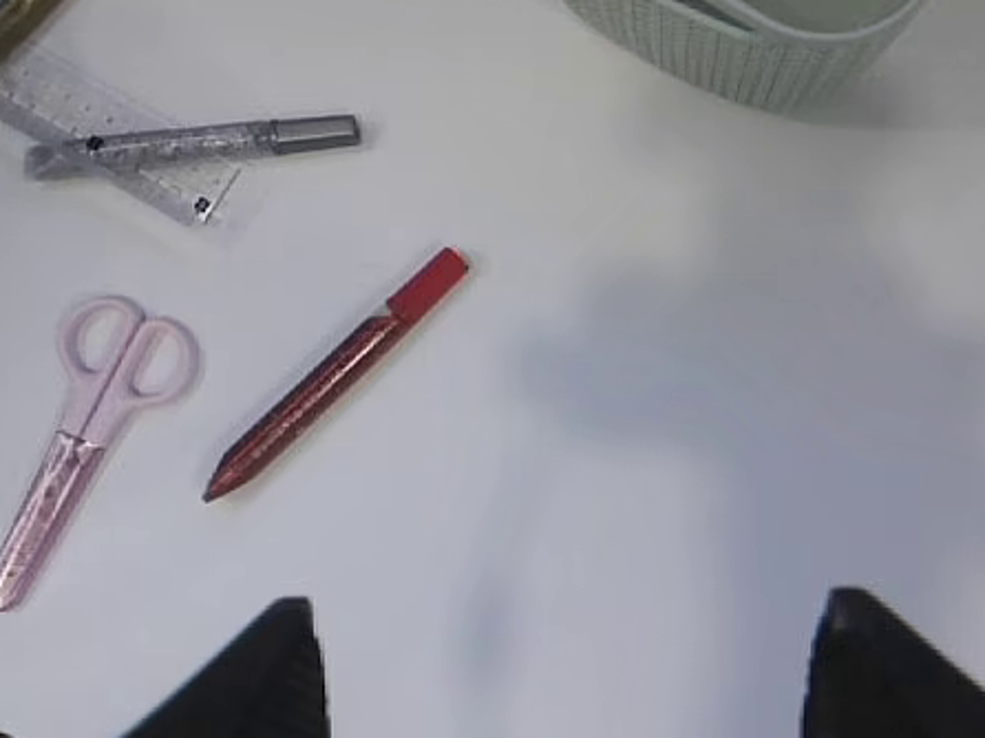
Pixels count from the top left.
Is the gripper's right side, from the camera's view, the side facing the pink scissors?
no
If a rail moved the gripper sideways until it reached the pink scissors, would it carry the gripper left or right in the camera image?
left
